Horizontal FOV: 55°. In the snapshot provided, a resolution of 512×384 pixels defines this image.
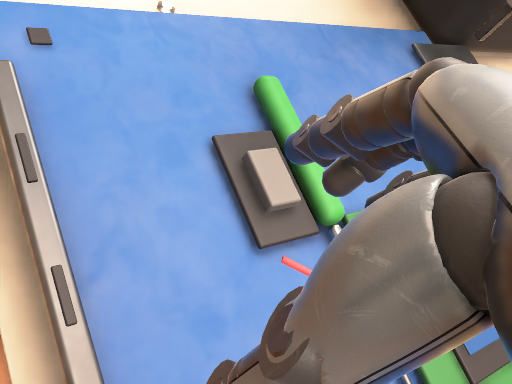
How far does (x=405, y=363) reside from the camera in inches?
3.65

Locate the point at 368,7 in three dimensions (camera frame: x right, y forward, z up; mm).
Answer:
(156, 677, 256)

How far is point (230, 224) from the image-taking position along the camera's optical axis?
0.363 meters

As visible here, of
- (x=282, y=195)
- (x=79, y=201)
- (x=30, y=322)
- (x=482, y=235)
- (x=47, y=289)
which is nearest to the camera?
(x=482, y=235)

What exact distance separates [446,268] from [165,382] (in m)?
0.242

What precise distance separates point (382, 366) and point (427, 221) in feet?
0.101

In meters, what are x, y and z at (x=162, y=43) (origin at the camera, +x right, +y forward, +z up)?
(-0.082, 0.426, 0.130)

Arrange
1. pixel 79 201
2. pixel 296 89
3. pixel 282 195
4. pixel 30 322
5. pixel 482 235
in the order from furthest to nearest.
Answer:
pixel 296 89, pixel 282 195, pixel 79 201, pixel 30 322, pixel 482 235

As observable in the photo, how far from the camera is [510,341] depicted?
0.068m

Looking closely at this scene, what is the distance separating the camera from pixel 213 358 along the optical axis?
0.307 meters

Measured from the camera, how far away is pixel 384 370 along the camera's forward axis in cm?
9.5

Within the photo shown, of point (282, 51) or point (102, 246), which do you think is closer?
point (102, 246)

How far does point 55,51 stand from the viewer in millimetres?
369

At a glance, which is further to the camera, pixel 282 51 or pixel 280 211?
pixel 282 51

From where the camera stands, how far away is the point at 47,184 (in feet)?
0.976

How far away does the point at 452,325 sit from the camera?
84 mm

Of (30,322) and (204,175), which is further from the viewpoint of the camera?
(204,175)

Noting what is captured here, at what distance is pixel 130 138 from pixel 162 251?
91 mm

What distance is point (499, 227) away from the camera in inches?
2.90

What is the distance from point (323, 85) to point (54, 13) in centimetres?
25.9

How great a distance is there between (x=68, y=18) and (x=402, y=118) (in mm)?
339

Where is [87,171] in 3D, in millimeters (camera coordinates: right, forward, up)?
(-115, 331, 14)

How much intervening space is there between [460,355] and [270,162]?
0.212 m
